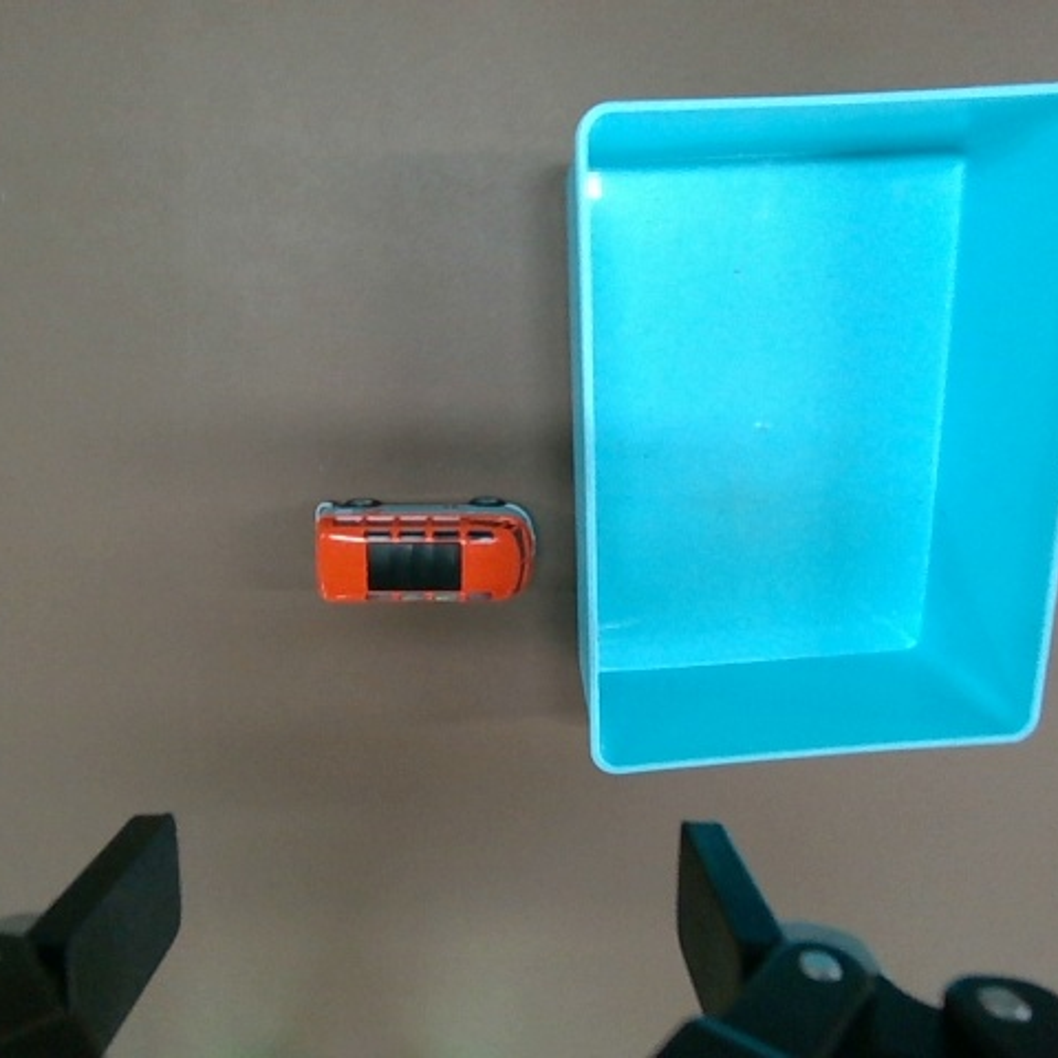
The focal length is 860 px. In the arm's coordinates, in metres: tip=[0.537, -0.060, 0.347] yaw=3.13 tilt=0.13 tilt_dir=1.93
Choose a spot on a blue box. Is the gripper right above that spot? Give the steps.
Blue box: pixel (836, 292)
Going straight down, the gripper lands at: (438, 501)
Gap right in the image ≈ 0.230 m
Gap up in the image ≈ 0.113 m
Image right, in the arm's axes = (cos(yaw), sin(yaw)) = (cos(3.13), sin(3.13)) = (-1.000, 0.012)
Image up, in the arm's axes = (-sin(yaw), cos(yaw)) = (-0.012, -1.000)
Move = gap right × image right + gap up × image up = 0.230 × (-1.000, 0.012) + 0.113 × (-0.012, -1.000) = (-0.231, -0.110) m
Goal = tip + move = (0.537, -0.060) + (-0.231, -0.110) = (0.306, -0.170) m
Distance to move = √((-0.231)² + (-0.110)²) = 0.256 m
Lined up (within 0.02 m)? 0.256 ≥ 0.02, so no
